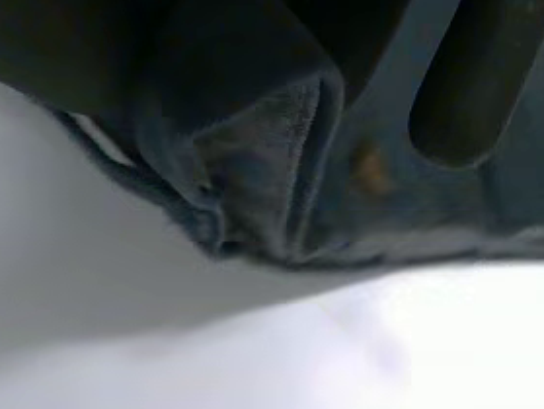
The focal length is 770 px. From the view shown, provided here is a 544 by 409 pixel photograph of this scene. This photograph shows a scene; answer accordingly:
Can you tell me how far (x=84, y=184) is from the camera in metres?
0.202

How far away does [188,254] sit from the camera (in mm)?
215

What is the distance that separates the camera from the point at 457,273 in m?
0.292

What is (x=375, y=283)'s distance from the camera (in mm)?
262
